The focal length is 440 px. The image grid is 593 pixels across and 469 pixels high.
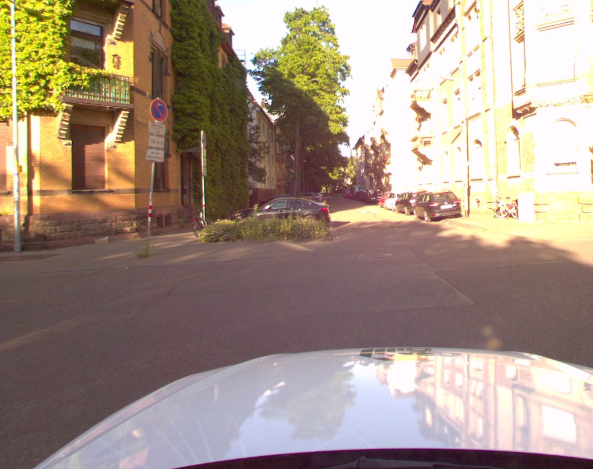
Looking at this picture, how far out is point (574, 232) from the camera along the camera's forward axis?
39.6 ft

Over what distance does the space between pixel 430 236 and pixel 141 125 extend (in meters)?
11.0

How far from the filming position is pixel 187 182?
22845 millimetres

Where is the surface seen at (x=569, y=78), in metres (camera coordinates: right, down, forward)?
(10.01, -5.57, 14.03)

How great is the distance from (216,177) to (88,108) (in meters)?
11.6

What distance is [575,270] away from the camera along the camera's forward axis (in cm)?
660

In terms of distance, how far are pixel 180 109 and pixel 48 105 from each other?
6.23 metres

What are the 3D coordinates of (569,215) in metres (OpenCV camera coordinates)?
(10.20, -0.60, 14.81)

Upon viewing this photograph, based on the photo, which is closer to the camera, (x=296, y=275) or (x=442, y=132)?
(x=296, y=275)

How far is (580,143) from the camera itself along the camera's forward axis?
14363mm

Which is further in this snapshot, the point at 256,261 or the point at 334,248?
the point at 334,248

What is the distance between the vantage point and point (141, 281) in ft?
28.5

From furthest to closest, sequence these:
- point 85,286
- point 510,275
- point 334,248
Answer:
1. point 334,248
2. point 85,286
3. point 510,275

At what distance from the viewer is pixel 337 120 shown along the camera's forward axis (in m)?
36.0

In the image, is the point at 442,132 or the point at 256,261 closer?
the point at 256,261

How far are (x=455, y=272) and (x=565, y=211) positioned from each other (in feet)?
35.9

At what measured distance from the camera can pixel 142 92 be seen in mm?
17158

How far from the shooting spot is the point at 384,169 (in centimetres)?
5362

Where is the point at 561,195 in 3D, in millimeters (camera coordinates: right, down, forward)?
(10084, -1377, 15036)

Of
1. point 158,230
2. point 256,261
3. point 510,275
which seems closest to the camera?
point 510,275

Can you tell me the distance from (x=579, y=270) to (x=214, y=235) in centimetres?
1118

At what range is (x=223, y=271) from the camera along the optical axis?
9062mm

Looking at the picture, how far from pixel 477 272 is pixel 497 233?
7.13 m
